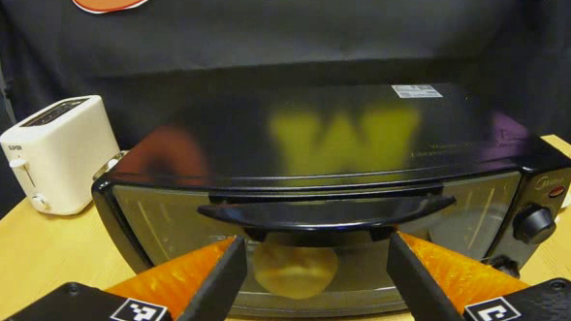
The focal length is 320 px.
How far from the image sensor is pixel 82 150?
1.317 ft

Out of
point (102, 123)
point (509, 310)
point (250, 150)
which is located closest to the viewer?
point (509, 310)

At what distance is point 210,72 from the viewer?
0.512 meters

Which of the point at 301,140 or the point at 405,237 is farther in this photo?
the point at 301,140

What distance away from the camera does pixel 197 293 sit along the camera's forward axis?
0.329 feet

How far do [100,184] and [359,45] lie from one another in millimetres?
470

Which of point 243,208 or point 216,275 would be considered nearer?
point 216,275

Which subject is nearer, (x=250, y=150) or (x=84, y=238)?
(x=250, y=150)

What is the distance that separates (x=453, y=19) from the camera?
1.495 feet

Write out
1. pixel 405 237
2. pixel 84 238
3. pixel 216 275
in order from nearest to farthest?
1. pixel 216 275
2. pixel 405 237
3. pixel 84 238

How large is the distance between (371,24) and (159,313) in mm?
536

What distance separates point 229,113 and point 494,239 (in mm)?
233

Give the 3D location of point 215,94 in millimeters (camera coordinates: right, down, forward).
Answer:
(-126, -129, 530)

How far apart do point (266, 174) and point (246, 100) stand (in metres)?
0.149

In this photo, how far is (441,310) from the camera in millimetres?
80

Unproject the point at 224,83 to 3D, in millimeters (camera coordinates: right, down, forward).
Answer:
(-110, -149, 521)

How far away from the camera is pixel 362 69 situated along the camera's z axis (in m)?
0.505

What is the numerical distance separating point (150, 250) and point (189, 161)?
78 millimetres

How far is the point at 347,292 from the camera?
198mm

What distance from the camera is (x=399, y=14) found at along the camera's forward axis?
45.7 centimetres

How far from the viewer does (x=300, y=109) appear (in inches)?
9.98

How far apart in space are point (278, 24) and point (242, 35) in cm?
6.5

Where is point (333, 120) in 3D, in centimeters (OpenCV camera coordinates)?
(3.5, -3.3, 22.5)
